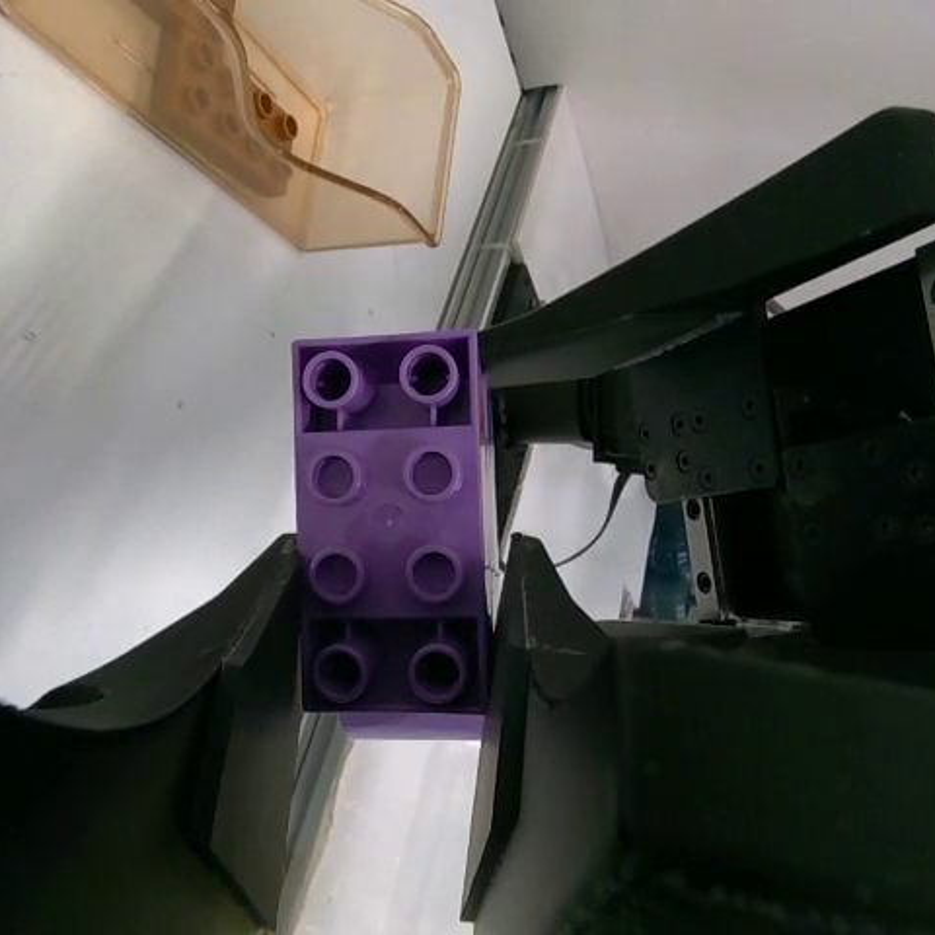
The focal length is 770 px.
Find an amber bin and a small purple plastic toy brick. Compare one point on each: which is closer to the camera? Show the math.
Amber bin: at (314, 106), depth ≈ 33.5 cm
Small purple plastic toy brick: at (392, 433), depth ≈ 12.8 cm
Depths: 12.8 < 33.5
Closer to the camera: small purple plastic toy brick
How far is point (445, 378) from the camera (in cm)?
13.2
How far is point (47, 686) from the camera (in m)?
0.229
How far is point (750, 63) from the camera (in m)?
0.566
